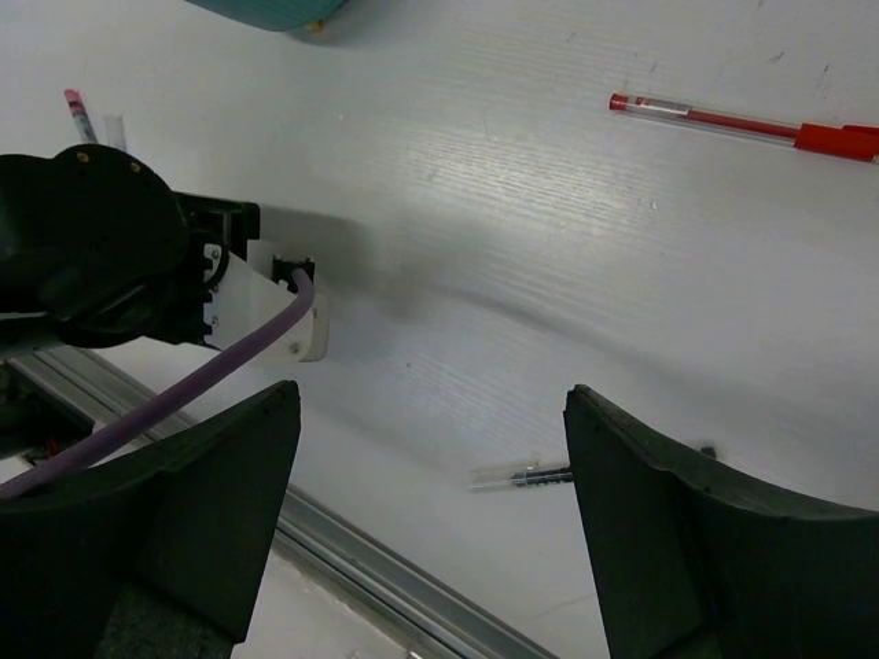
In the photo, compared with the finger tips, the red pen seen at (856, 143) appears higher.
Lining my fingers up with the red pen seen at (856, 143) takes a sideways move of 17.1 centimetres right.
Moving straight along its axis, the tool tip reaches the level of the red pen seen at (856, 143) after 11.8 centimetres.
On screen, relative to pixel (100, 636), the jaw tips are higher.
